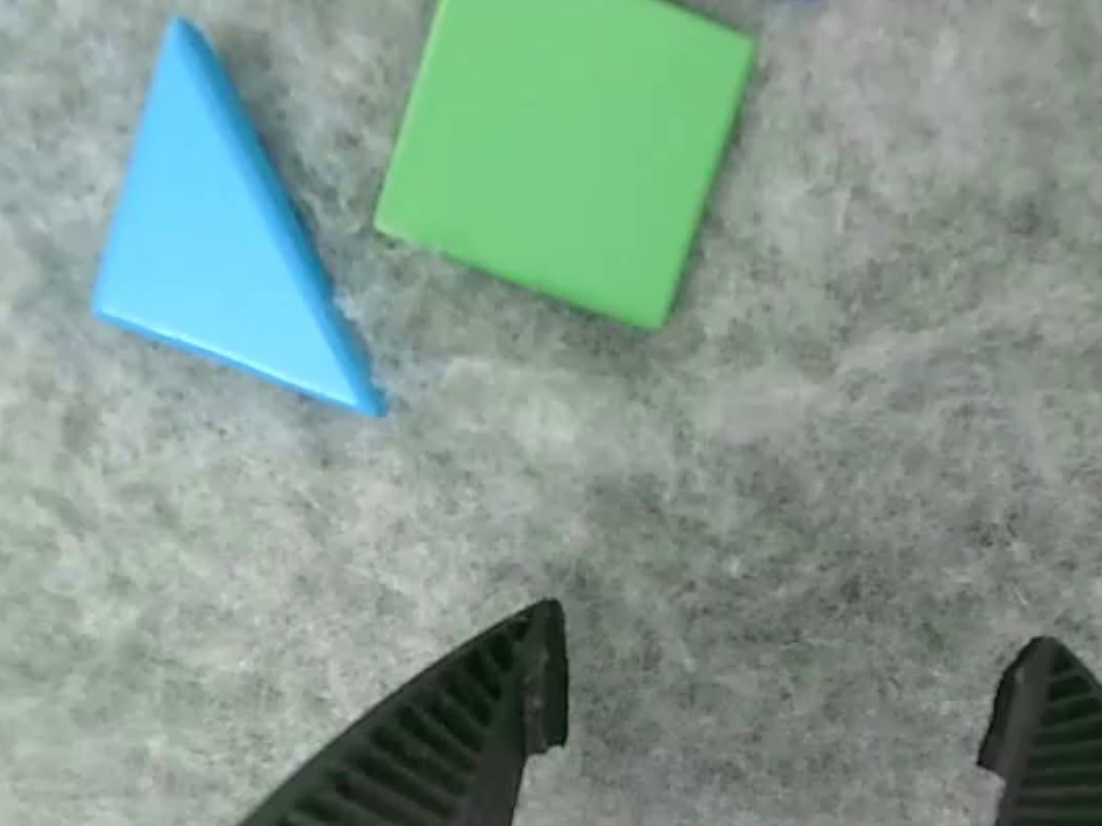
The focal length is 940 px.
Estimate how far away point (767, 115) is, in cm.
11.8
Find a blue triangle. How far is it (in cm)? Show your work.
Pixel: (220, 234)
Edge pixels: (92, 303), (294, 209)
Size in the image = sqrt((294 - 92)^2 + (303 - 209)^2) = 223 px
Real size: about 2.5 cm
Distance = focal length * real size / size in the image = 940 * 2.5 / 223 = 10.5 cm
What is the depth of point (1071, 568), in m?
0.132
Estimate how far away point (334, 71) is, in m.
0.113
